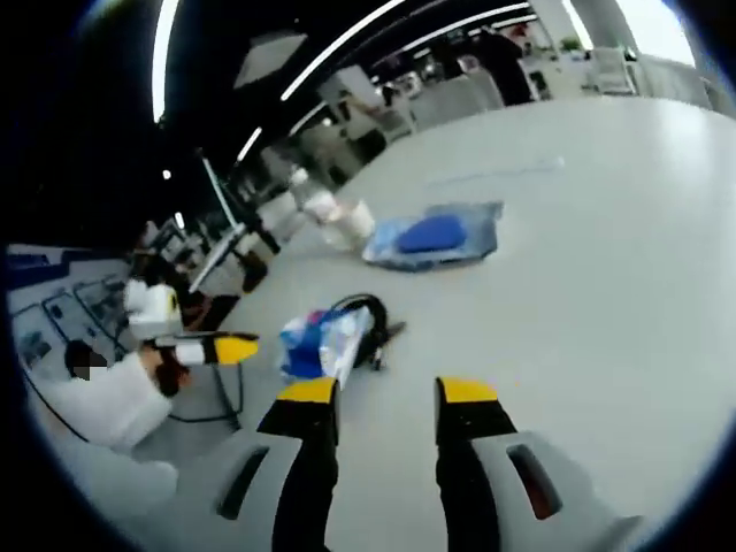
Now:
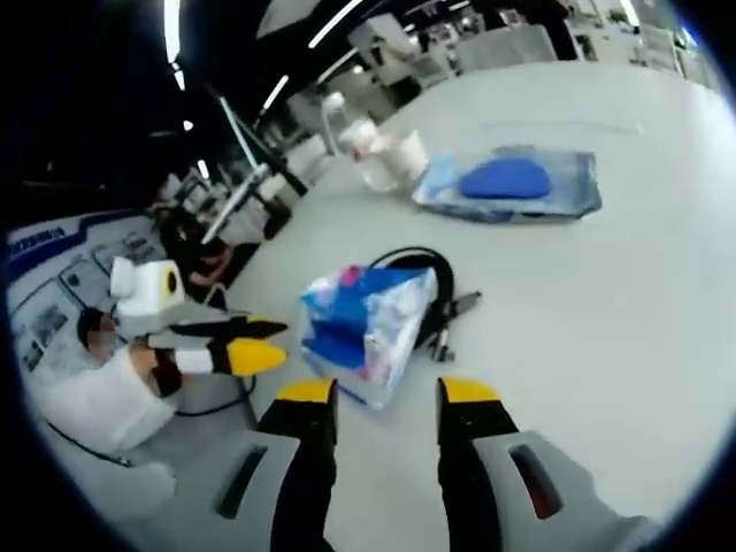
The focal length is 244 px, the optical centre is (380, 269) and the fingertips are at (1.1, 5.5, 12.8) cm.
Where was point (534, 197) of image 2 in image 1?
[449, 247]
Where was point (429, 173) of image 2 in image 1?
[375, 235]
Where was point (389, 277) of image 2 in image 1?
[340, 314]
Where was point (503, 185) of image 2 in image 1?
[427, 240]
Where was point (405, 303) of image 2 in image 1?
[347, 329]
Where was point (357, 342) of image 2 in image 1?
[319, 359]
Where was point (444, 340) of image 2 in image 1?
[378, 356]
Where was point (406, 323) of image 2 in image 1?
[348, 342]
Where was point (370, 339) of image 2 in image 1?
[323, 354]
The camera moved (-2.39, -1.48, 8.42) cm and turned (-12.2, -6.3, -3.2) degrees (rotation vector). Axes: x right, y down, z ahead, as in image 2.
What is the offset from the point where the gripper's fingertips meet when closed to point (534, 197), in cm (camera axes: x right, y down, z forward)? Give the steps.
Match in image 1: (449, 247)
Lens distortion: too large to triangulate
Depth by eye ~ 19.3 cm
Right of the camera ~ 14.7 cm
Down from the camera ~ -6.9 cm
From the fingertips = (right, down, depth) - fingertips = (14.7, -6.9, 19.3) - (1.1, 5.5, 12.8) = (13.6, -12.4, 6.5) cm
If I closed now, would that point be between the fingertips? no
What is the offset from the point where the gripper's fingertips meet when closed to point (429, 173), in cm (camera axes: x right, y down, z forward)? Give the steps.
Match in image 1: (375, 235)
Lens distortion: too large to triangulate
Depth by eye ~ 28.9 cm
Right of the camera ~ 6.2 cm
Down from the camera ~ -12.2 cm
From the fingertips = (right, down, depth) - fingertips = (6.2, -12.2, 28.9) - (1.1, 5.5, 12.8) = (5.1, -17.7, 16.1) cm
If I closed now, would that point be between the fingertips? no
